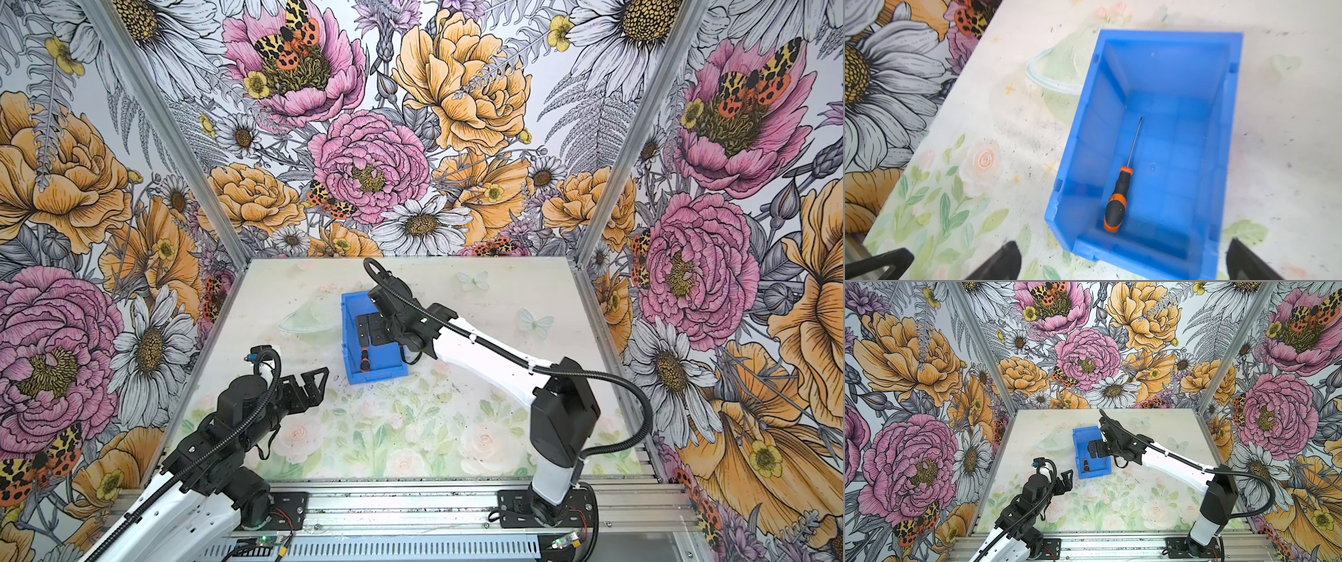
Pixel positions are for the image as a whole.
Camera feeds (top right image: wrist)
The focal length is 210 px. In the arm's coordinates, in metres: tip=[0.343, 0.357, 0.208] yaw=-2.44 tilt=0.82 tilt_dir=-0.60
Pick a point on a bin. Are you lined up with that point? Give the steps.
Bin: at (1108, 103)
Going straight down, the gripper lands at: (1161, 218)
Gap right in the picture: about -0.055 m
Gap up in the picture: about 0.134 m
Picture right, in the arm's axes = (cos(yaw), sin(yaw)) = (cos(-2.44), sin(-2.44)) = (-0.764, -0.645)
Picture up, in the arm's axes = (-sin(yaw), cos(yaw)) = (0.645, -0.764)
Move = gap right * picture right + gap up * picture up = -0.055 * (-0.764, -0.645) + 0.134 * (0.645, -0.764) = (0.128, -0.067) m
New position = tip + move = (0.343, 0.357) + (0.128, -0.067) = (0.471, 0.290) m
Distance to move = sqrt(0.128^2 + (-0.067)^2) = 0.144 m
Lined up (within 0.02 m)? 0.144 >= 0.02, so no
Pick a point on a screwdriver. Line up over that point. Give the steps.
Screwdriver: at (1117, 198)
Going straight down, the gripper lands at: (1161, 218)
Gap right in the picture: about -0.055 m
Gap up in the picture: about 0.023 m
Picture right, in the arm's axes = (cos(yaw), sin(yaw)) = (cos(-2.44), sin(-2.44)) = (-0.764, -0.645)
Picture up, in the arm's axes = (-sin(yaw), cos(yaw)) = (0.645, -0.764)
Move = gap right * picture right + gap up * picture up = -0.055 * (-0.764, -0.645) + 0.023 * (0.645, -0.764) = (0.057, 0.018) m
New position = tip + move = (0.343, 0.357) + (0.057, 0.018) = (0.400, 0.375) m
Distance to move = sqrt(0.057^2 + 0.018^2) = 0.060 m
Lined up before the move (within 0.02 m)? 0.060 >= 0.02, so no
